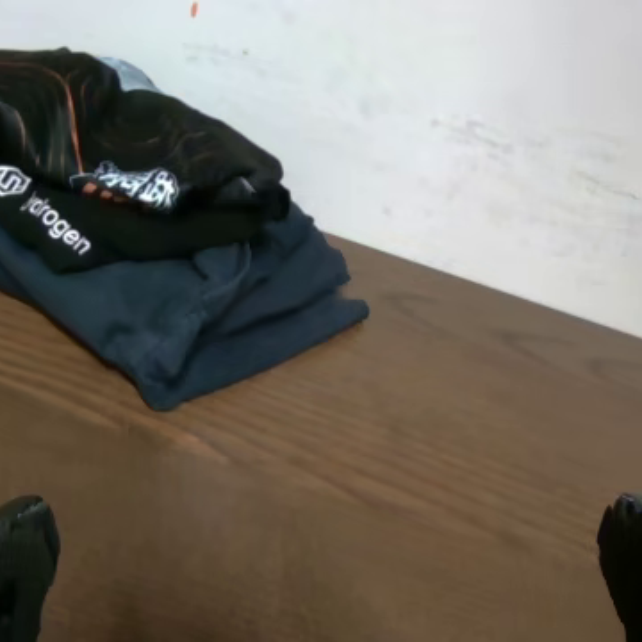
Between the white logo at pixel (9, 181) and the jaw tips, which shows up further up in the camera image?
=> the white logo at pixel (9, 181)
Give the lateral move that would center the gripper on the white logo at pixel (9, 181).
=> left by 0.19 meters
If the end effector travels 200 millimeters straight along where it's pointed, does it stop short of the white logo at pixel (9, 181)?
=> yes
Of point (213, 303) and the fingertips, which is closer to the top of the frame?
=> point (213, 303)
